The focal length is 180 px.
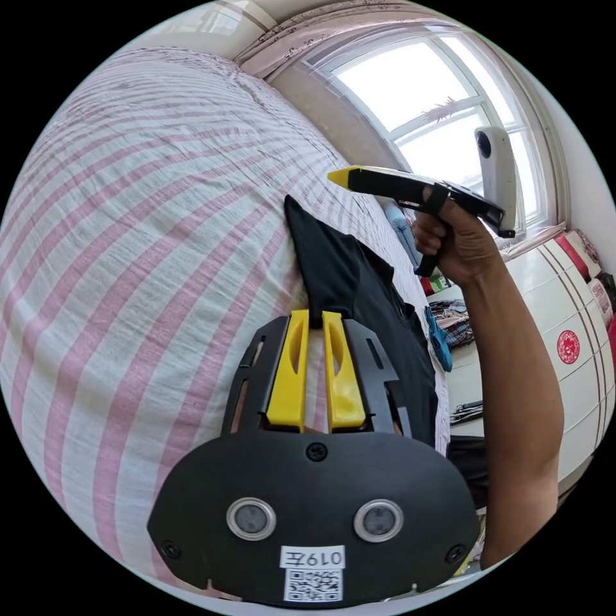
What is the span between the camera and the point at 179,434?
100mm

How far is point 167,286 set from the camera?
0.131 meters

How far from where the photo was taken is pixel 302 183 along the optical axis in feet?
1.455

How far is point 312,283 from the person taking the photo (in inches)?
10.96

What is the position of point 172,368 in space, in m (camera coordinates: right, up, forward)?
(-0.111, -0.045, 0.116)

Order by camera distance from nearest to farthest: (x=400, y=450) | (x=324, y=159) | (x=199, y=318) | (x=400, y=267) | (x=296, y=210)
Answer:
(x=400, y=450)
(x=199, y=318)
(x=296, y=210)
(x=324, y=159)
(x=400, y=267)

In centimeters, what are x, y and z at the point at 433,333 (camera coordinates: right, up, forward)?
(85.4, -14.1, 108.5)

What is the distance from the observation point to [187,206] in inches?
6.42

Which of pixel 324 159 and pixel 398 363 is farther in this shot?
pixel 324 159

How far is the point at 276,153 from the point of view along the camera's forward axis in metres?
0.398

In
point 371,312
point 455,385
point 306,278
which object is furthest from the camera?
point 455,385

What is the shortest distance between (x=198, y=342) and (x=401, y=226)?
84.73 inches

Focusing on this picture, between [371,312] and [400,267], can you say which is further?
[400,267]

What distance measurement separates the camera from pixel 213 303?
16.3cm

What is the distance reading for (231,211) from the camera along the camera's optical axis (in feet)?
0.709

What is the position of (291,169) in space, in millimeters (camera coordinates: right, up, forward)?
(-55, 415, 425)

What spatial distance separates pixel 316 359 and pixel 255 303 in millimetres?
114

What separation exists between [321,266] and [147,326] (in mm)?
280

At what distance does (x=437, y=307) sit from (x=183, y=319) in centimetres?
293.6

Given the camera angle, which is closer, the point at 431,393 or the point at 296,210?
the point at 296,210

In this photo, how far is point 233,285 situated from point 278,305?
6.4 centimetres

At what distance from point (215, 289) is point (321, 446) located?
0.169 meters

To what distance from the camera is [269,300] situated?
219mm
